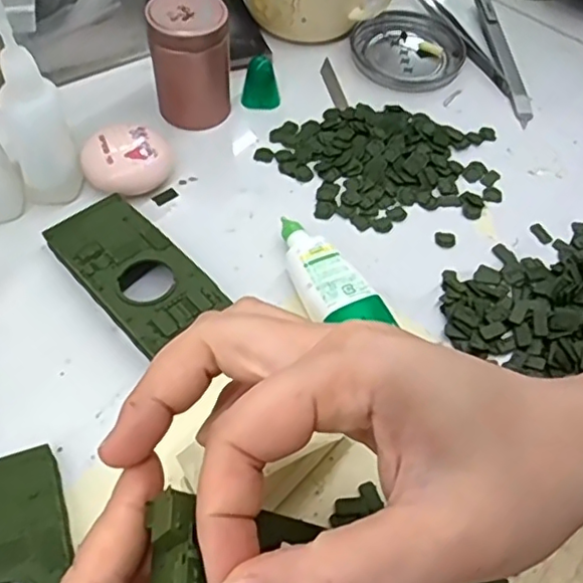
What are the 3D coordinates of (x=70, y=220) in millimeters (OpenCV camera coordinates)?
(-115, -37, 334)

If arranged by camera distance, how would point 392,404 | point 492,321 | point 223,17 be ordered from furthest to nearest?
point 223,17, point 492,321, point 392,404

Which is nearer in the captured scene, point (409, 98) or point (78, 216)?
point (78, 216)

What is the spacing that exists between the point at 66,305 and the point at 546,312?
244mm

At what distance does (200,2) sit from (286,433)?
0.286 meters

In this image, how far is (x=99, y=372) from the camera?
297 millimetres

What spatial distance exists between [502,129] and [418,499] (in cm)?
32.1

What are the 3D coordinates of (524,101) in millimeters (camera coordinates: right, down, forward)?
(157, -128, 422)

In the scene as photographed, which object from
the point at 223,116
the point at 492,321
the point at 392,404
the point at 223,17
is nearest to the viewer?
the point at 392,404

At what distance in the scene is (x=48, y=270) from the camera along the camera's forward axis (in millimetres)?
327

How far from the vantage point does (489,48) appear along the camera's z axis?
457 millimetres

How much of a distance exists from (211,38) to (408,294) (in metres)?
0.177

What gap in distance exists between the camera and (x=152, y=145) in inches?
13.94

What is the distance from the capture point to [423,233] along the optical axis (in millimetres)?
357

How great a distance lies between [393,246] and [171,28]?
16.9cm

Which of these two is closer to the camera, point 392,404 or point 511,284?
point 392,404

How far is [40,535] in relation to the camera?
0.240 meters

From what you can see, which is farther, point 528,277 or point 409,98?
point 409,98

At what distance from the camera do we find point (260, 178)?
374 mm

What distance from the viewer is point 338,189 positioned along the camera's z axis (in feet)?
1.212

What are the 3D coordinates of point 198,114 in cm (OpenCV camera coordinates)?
(-5.6, -10.7, 38.8)

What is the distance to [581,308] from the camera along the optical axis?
1.038ft

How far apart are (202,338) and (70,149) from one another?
8.65 inches
